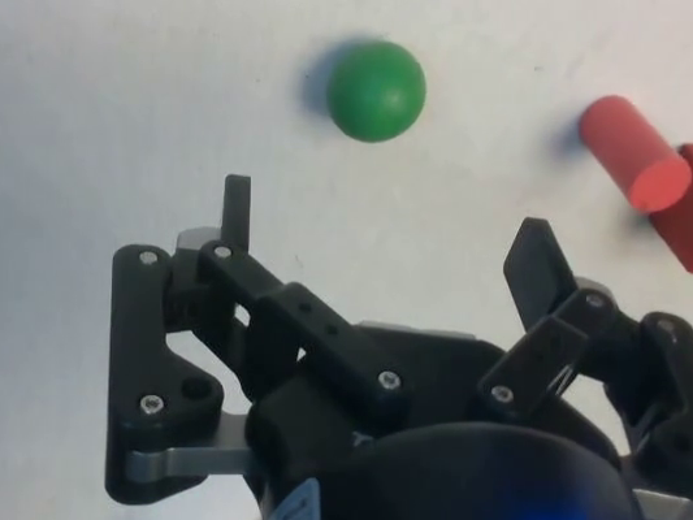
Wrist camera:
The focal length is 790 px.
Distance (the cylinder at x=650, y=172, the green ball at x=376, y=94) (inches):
5.1
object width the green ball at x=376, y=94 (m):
0.043
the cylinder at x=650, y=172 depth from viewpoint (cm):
35.6
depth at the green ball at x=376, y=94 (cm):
34.1
